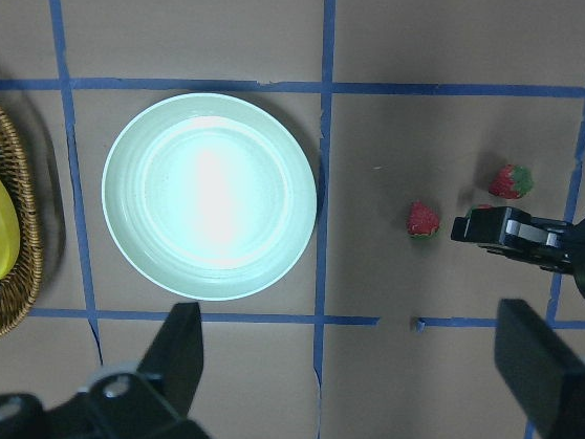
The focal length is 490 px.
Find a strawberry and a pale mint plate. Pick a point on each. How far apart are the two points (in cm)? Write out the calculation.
Strawberry: at (512, 182), depth: about 43.5 cm
Pale mint plate: at (210, 188), depth: about 46.4 cm
Gap across the image: about 27.4 cm
Depth gap = 46.4 - 43.5 = 2.9 cm
Total distance = sqrt(gap across the image^2 + depth gap^2) = sqrt(27.4^2 + 2.9^2) = 27.6 cm
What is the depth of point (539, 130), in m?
0.451
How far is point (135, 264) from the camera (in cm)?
46.5
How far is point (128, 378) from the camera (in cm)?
10.4
